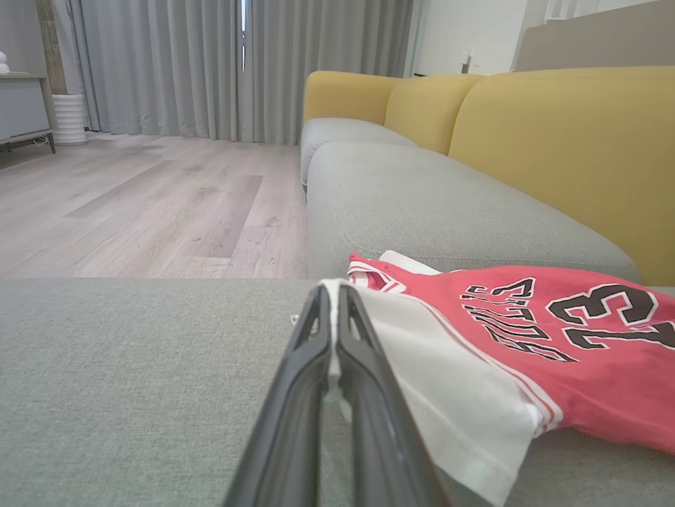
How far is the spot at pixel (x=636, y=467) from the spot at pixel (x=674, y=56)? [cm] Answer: 122.7 cm
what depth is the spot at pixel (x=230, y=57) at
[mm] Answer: Around 3117 mm.
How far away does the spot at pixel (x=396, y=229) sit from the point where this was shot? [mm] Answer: Around 574 mm.
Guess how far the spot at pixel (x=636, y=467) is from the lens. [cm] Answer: Estimated at 17.4 cm.
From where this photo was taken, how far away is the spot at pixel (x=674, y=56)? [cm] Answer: Looks like 90.3 cm.
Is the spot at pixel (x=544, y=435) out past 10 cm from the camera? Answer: yep
